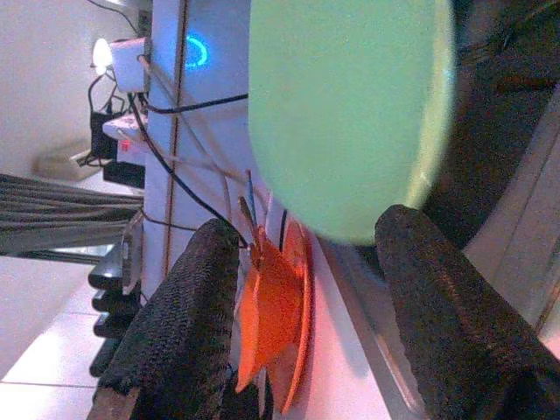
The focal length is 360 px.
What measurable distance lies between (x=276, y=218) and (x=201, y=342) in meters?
0.537

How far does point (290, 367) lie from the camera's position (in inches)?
16.47

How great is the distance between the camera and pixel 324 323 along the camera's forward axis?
344 millimetres

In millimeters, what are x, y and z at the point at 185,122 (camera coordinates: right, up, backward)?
(-148, 138, -544)

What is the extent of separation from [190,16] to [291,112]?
0.312m

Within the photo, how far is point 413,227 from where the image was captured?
8.5cm

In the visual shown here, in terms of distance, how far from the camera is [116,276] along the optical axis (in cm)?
66.9

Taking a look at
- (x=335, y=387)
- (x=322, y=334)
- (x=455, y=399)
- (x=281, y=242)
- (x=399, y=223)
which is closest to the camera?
(x=455, y=399)

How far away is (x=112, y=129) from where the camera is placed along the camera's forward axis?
553mm

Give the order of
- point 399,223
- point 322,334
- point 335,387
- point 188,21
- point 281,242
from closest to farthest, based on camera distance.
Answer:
1. point 399,223
2. point 335,387
3. point 322,334
4. point 188,21
5. point 281,242

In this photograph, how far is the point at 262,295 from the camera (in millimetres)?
381

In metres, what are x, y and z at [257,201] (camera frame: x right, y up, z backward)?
(-0.042, 0.017, -0.605)

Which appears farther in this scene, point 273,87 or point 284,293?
point 284,293

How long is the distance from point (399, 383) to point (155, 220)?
485 mm

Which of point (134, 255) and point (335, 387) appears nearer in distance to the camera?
point (335, 387)

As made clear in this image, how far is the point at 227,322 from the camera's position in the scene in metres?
0.084

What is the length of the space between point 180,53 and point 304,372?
460 millimetres

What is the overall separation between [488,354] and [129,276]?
0.602m

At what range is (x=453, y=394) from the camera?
6.3cm

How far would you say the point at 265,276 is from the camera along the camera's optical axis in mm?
393

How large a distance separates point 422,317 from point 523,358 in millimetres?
20

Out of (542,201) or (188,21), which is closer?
(542,201)

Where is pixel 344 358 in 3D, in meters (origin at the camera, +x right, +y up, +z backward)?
(0.048, -0.114, -0.275)
